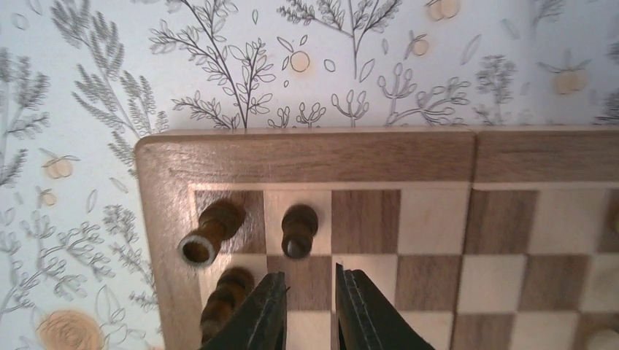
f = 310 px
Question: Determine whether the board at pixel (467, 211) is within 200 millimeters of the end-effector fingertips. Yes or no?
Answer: yes

